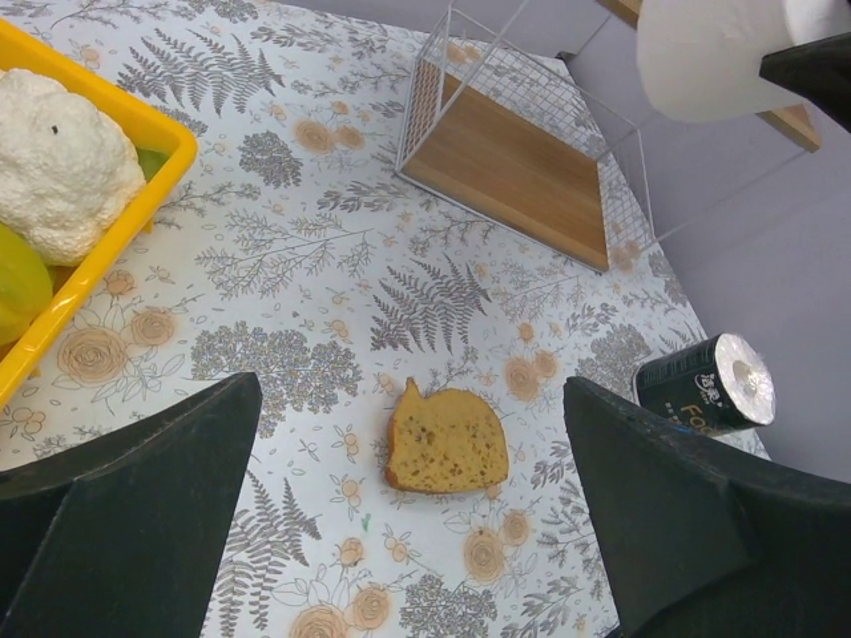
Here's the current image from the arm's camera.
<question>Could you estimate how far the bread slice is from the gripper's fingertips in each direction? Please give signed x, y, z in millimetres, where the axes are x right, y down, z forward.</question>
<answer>(27, 74, 269)</answer>
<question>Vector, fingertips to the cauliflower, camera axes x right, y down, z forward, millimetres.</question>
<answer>(-195, -107, 144)</answer>
